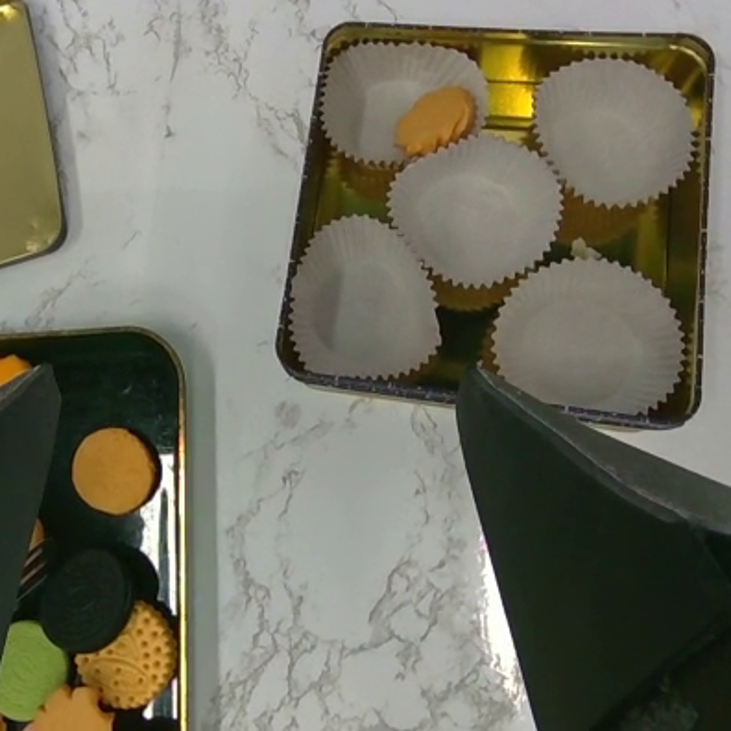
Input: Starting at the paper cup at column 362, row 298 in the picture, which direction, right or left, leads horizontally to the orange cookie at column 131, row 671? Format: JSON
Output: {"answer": "left"}
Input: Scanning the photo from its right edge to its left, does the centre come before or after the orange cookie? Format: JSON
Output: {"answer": "before"}
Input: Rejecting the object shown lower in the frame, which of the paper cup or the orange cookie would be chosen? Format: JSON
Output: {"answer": "the paper cup"}
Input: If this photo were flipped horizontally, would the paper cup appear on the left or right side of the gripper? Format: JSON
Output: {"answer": "left"}
